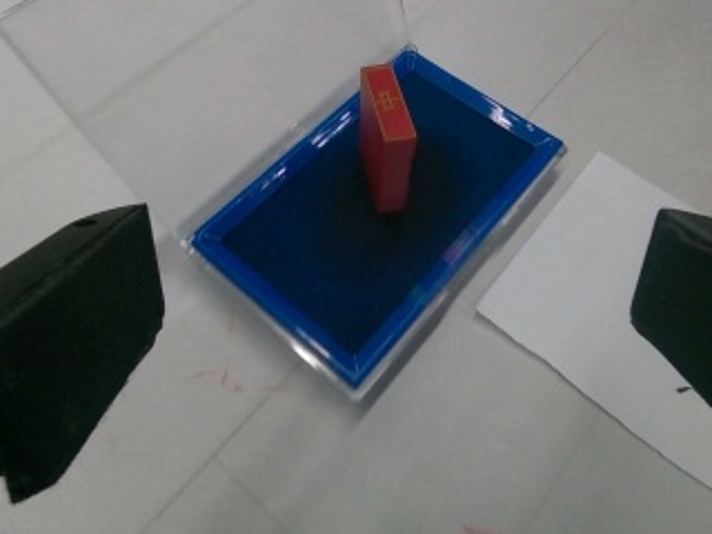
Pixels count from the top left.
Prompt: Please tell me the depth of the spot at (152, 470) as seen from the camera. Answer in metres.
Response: 0.160 metres

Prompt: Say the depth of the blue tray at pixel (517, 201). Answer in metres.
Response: 0.187 metres

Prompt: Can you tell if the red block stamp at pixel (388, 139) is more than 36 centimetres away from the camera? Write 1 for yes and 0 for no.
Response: 0

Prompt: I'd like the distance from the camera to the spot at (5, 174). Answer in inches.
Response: 8.3 inches

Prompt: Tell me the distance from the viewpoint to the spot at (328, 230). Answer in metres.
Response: 0.182 metres

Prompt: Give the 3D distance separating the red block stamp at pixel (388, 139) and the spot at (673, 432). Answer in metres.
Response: 0.140 metres

